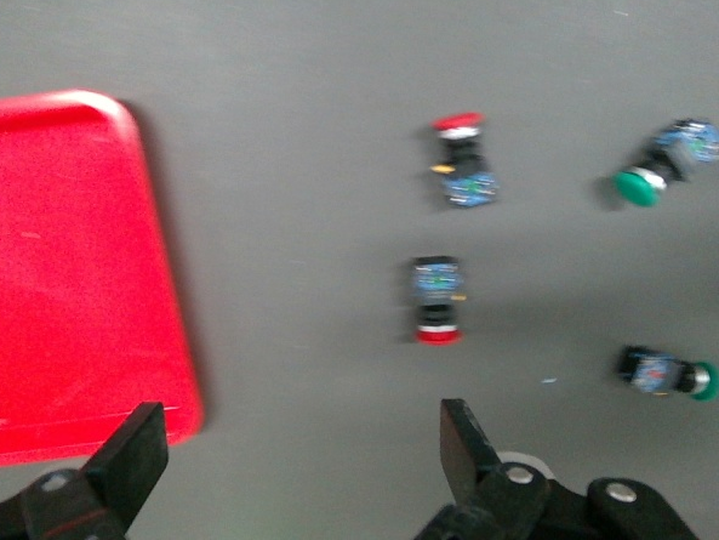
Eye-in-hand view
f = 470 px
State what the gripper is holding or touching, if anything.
Nothing that can be seen.
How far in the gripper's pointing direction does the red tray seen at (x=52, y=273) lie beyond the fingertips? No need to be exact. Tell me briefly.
0.28 meters in the pointing direction.
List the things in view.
A red tray, four small dark cylindrical objects with red or green ends, and black gripper parts on a grey surface.
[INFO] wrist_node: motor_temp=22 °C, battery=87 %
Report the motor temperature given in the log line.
22 °C
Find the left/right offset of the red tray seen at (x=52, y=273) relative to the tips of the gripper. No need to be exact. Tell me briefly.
Roughly 0.26 meters to the left.
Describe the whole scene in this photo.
A red tray lies on a plain grey surface at the left, with four small, mostly dark cylindrical objects scattered to its right. Two of the small objects have red ends and two have green ends, and all have blue patterned sections. Black gripper parts reach in from the bottom edge, and the picture is slightly blurred.
